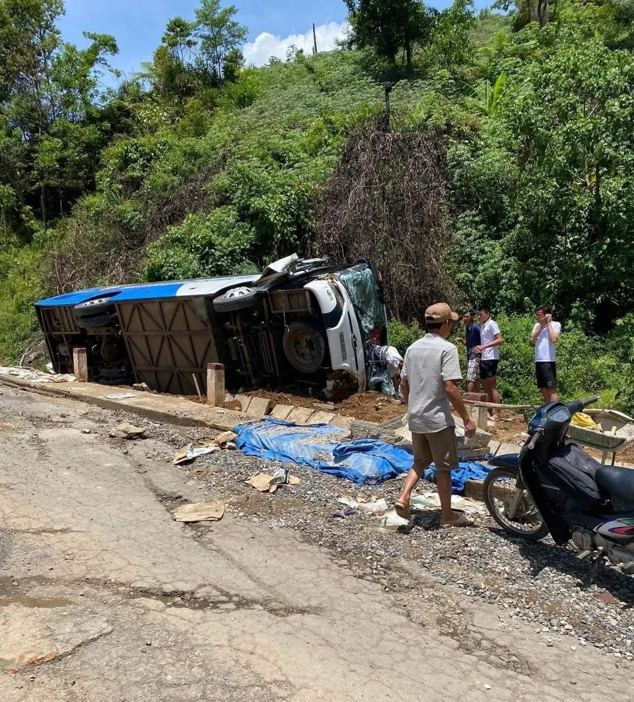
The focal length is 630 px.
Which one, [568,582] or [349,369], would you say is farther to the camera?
[349,369]

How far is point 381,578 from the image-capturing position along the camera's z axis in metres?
4.32

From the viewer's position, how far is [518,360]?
11.0 m

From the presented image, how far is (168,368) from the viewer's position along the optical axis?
40.1ft

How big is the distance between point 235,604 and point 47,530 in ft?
7.24

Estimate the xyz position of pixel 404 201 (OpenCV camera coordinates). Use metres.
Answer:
(2.06, -3.51, 14.76)

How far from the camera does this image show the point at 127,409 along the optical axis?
1055 centimetres

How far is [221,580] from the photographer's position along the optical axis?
4.32 meters

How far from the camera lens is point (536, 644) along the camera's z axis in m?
3.55

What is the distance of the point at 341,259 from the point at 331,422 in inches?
280

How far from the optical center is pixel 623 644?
11.5 feet

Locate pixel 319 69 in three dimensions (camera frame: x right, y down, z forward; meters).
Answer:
(0.12, -14.71, 32.78)

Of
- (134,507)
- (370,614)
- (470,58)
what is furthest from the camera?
(470,58)

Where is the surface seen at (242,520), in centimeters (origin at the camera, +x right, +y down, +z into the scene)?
(-65, 147, 542)

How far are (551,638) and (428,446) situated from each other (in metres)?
1.73

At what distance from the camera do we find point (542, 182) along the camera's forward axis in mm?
12727

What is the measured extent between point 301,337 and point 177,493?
4467 millimetres

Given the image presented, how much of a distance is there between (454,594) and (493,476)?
4.06ft

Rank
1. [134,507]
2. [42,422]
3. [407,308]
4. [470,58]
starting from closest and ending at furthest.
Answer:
[134,507], [42,422], [407,308], [470,58]

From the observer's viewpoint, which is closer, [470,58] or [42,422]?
[42,422]

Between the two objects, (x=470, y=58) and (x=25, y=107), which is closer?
(x=470, y=58)

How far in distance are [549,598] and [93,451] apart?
19.1ft

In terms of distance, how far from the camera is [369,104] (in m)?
22.8
